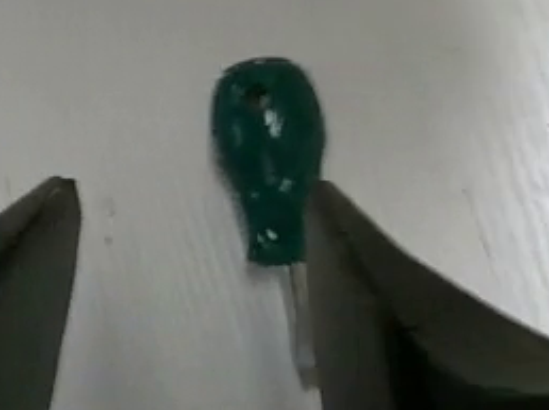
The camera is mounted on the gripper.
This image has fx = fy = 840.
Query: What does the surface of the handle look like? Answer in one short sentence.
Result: It is smooth and glossy, with bright reflections on it.
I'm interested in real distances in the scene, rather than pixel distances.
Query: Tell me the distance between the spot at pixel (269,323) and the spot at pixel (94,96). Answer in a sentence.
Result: It's about 0.096 m.
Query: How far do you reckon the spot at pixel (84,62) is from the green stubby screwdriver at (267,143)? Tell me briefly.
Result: Around 0.084 m, point to point.
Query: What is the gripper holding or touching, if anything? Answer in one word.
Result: Screwdriver
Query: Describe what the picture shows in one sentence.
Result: A screwdriver with a green handle lies on a pale surface between two dark gripper fingers, close against the right one.
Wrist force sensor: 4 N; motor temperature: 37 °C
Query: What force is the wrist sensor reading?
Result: 4 N
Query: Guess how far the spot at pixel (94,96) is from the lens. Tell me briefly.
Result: Looks like 0.280 m.
